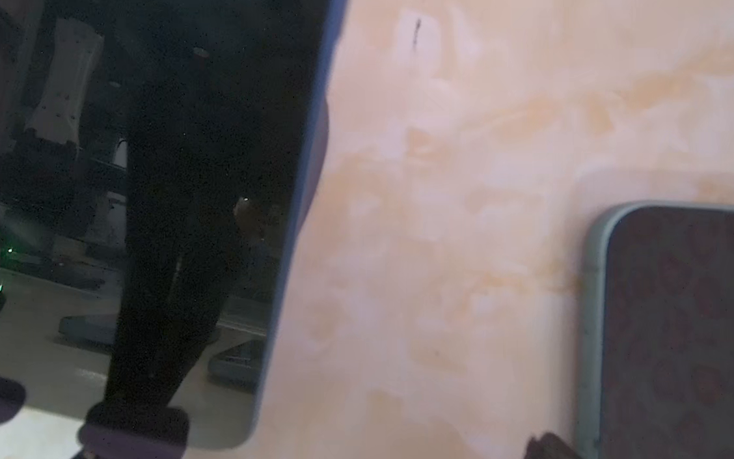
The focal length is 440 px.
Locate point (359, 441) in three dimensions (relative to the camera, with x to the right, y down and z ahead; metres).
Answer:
(-0.003, 0.050, 0.113)

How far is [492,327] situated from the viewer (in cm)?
11.7

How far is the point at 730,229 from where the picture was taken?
0.113 m

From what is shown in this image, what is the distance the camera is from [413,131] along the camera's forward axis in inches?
4.54

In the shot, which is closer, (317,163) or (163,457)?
(163,457)

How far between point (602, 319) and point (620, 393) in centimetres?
1.6

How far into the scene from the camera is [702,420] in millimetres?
113

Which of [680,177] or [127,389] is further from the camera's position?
[680,177]

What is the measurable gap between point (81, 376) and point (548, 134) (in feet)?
0.388

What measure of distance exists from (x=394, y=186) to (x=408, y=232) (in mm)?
12

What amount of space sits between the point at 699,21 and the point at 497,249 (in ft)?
0.258

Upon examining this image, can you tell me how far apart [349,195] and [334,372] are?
4.2 cm

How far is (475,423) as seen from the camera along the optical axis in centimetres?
11.6

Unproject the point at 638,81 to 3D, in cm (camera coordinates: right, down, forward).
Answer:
(7.0, -3.7, 12.2)

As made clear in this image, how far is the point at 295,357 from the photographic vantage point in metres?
0.111

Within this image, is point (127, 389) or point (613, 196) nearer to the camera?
point (127, 389)

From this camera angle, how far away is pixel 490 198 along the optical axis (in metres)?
0.117

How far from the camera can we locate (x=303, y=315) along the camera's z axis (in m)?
0.112

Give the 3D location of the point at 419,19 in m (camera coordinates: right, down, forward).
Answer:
(0.013, -0.052, 0.116)

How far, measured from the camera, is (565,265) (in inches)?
4.70

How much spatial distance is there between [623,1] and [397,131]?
68mm
